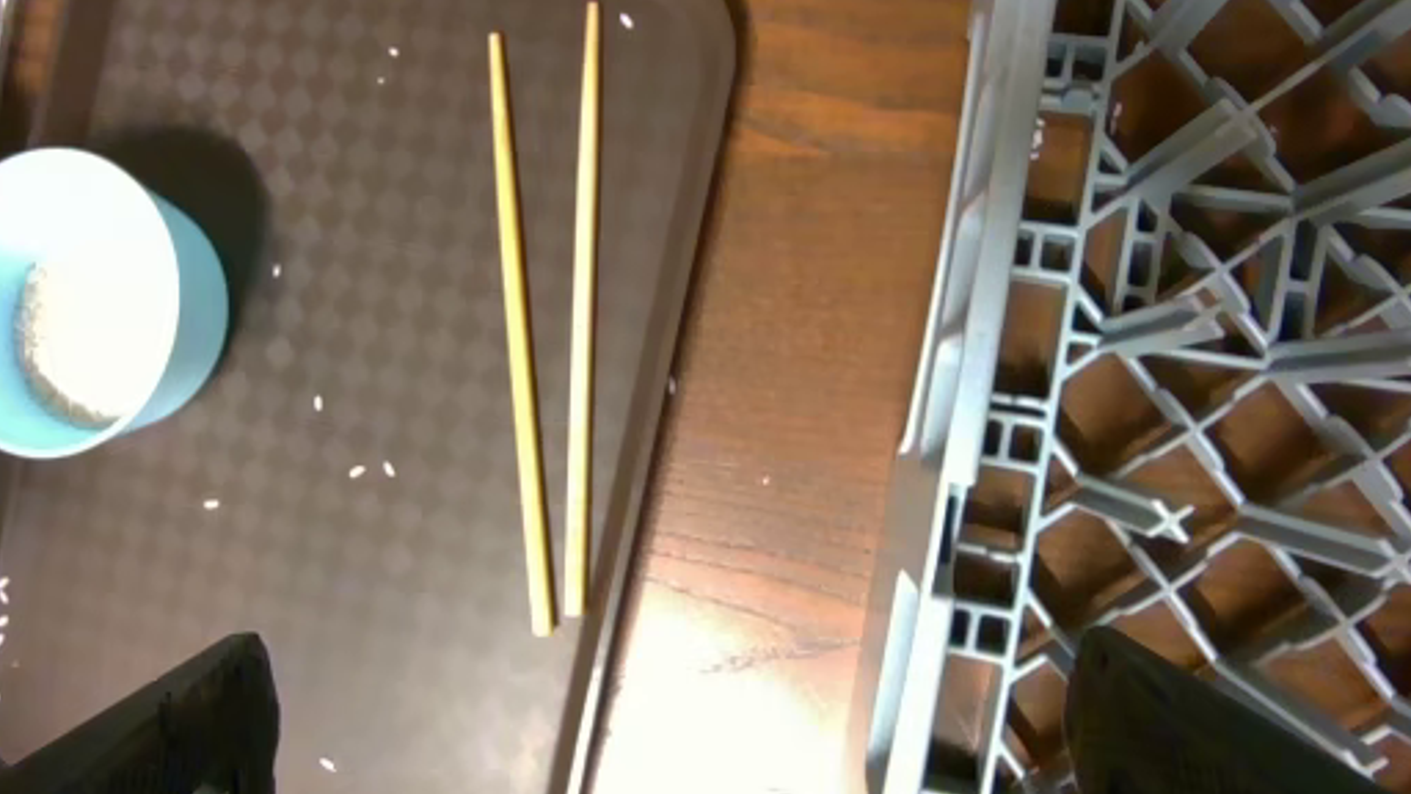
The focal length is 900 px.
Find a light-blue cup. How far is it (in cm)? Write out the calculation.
Pixel: (53, 205)
Edges: (8, 158), (122, 431)
Span in the image = √((122 − 8)² + (431 − 158)²) = 296 px
True span ≈ 11.6 cm
Distance = focal length × true span ÷ span in the image = 900 × 11.6 ÷ 296 = 35.3 cm
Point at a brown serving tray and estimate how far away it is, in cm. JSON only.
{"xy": [279, 20], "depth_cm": 38.0}
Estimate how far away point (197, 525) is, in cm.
38.1
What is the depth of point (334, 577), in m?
0.367
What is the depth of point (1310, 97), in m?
0.300
